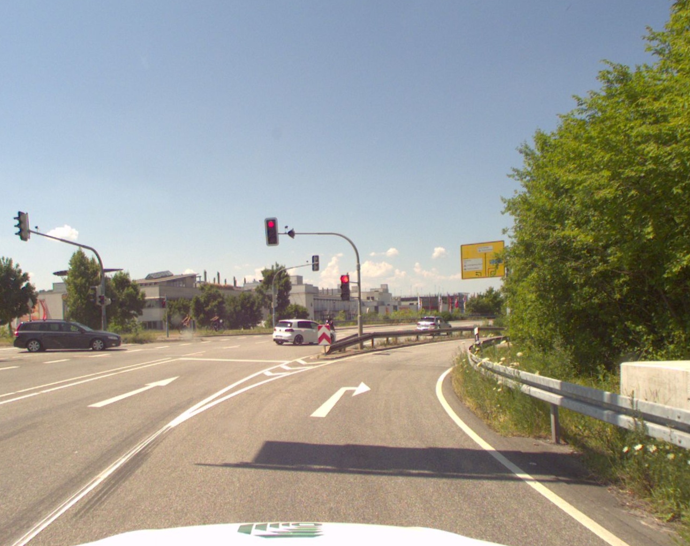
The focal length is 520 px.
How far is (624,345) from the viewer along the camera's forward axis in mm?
11982

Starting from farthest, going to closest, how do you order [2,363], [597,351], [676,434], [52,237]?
[52,237] > [2,363] > [597,351] > [676,434]

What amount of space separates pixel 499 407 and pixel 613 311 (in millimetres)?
5491

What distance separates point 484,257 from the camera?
178 ft

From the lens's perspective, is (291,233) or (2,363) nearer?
(2,363)

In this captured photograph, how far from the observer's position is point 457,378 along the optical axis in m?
12.7

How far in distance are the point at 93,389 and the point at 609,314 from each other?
1128 cm

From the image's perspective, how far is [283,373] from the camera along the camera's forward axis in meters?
14.5

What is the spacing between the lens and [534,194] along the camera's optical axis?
14.0 meters

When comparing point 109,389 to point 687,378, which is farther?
point 109,389

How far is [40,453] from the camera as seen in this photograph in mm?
5243

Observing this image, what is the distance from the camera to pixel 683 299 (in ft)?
37.0

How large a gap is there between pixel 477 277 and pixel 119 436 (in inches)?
1998

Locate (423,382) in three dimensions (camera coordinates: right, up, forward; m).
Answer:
(1.86, -2.73, 13.13)

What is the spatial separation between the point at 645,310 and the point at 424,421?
7597 millimetres

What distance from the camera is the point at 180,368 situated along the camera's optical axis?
1474cm

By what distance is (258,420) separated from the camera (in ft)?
25.1

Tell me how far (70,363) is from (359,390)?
34.9 feet

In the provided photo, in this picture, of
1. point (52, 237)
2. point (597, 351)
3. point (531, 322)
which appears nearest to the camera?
point (597, 351)

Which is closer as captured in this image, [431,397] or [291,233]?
[431,397]

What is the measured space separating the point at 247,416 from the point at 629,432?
5159 mm

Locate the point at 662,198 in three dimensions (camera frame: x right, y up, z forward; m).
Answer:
(5.90, 1.32, 11.05)

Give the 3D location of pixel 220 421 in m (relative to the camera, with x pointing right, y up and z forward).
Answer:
(-1.89, -2.19, 7.40)
